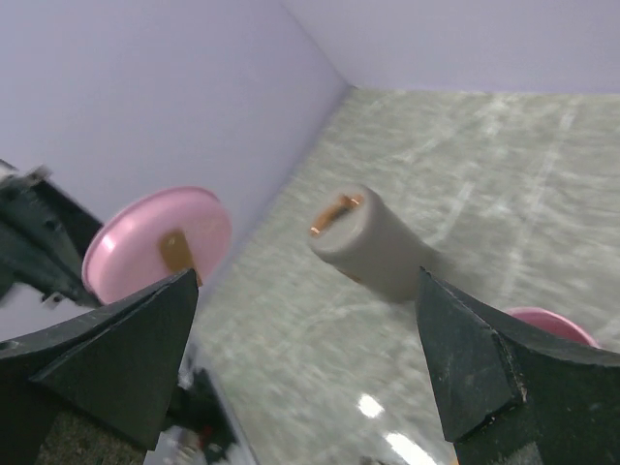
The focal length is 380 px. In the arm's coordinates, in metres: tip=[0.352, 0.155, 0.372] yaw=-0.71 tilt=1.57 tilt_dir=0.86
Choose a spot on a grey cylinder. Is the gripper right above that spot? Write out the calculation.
Grey cylinder: pixel (358, 236)
Spot straight below the gripper: (552, 436)
Offset right in the image ≈ -0.101 m
Offset up in the image ≈ 0.197 m
Image right, in the arm's axes = (cos(yaw), sin(yaw)) = (cos(-0.71), sin(-0.71)) = (0.758, -0.652)
Image up, in the arm's axes = (-sin(yaw), cos(yaw)) = (0.652, 0.758)
Move = offset right × image right + offset up × image up = -0.101 × (0.758, -0.652) + 0.197 × (0.652, 0.758) = (0.052, 0.215) m
Goal = tip + move = (0.352, 0.155) + (0.052, 0.215) = (0.404, 0.370) m
Length of the move = √(0.052² + 0.215²) = 0.221 m
Lined up (within 0.02 m)? 0.221 ≥ 0.02, so no
